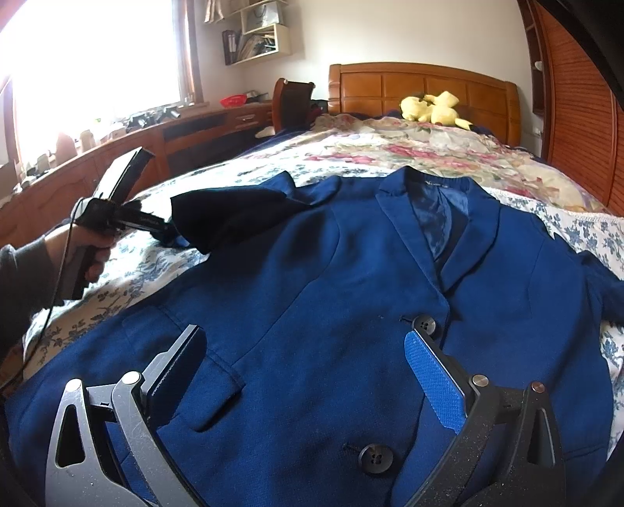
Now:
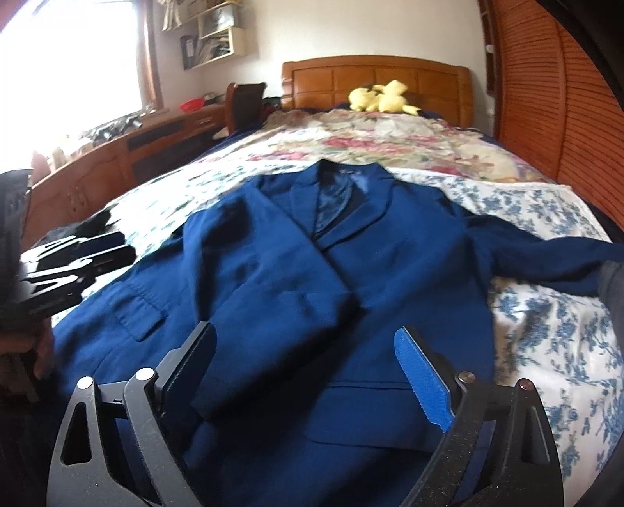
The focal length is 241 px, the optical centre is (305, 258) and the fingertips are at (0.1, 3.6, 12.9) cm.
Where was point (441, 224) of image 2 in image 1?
[562, 261]
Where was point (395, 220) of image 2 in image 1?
[510, 251]
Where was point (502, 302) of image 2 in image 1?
[605, 348]
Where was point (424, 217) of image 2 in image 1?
[546, 252]
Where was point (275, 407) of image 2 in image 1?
out of view
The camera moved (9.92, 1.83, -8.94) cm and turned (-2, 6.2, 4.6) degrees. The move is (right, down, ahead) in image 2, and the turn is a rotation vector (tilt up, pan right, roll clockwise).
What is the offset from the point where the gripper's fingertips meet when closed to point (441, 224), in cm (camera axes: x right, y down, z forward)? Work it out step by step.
Match in image 1: (562, 261)
Lens distortion: too large to triangulate
Estimated depth ≈ 27.8 cm
Right of the camera ≈ 17.9 cm
Down from the camera ≈ -4.5 cm
Offset = (right, down, depth) - fingertips = (17.9, -4.5, 27.8) - (0.1, 3.6, 12.9) = (17.8, -8.1, 14.9) cm
Between the fingers? no
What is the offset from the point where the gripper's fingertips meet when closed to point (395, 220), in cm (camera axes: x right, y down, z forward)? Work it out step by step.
Match in image 1: (510, 251)
Lens distortion: too large to triangulate
Estimated depth ≈ 33.7 cm
Right of the camera ≈ 13.3 cm
Down from the camera ≈ -5.6 cm
Offset = (right, down, depth) - fingertips = (13.3, -5.6, 33.7) - (0.1, 3.6, 12.9) = (13.2, -9.2, 20.8) cm
Between the fingers? no
